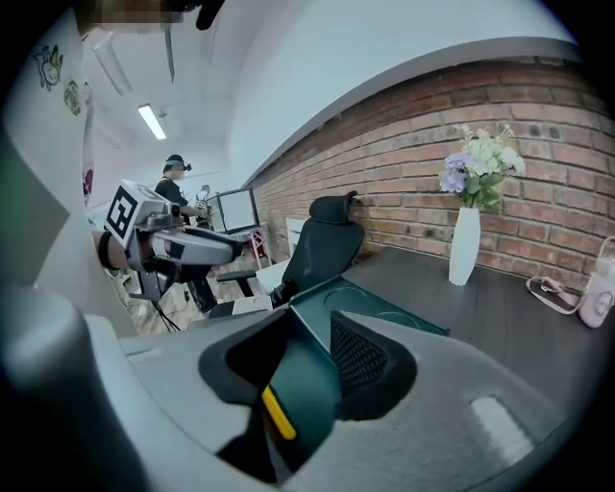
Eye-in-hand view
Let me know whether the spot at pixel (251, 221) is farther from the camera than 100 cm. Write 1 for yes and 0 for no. 1
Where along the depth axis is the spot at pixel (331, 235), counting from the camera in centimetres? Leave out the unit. 66
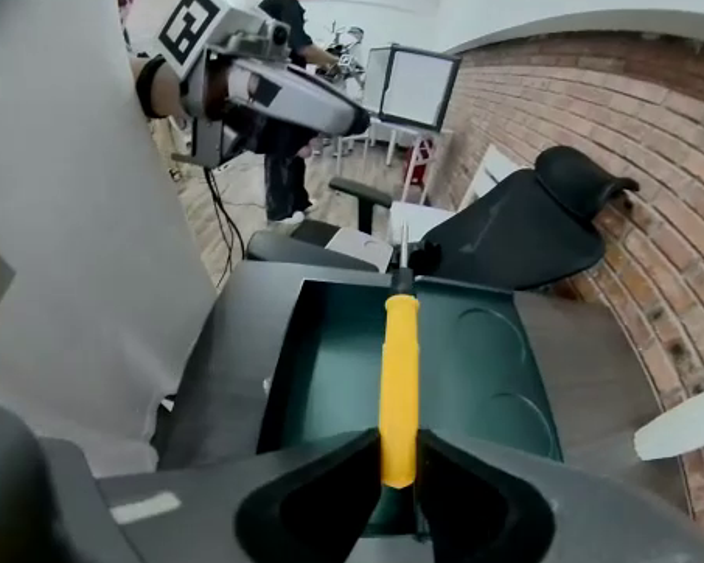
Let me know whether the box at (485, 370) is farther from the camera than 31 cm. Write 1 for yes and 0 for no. 0
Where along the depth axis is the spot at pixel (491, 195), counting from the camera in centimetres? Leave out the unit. 67
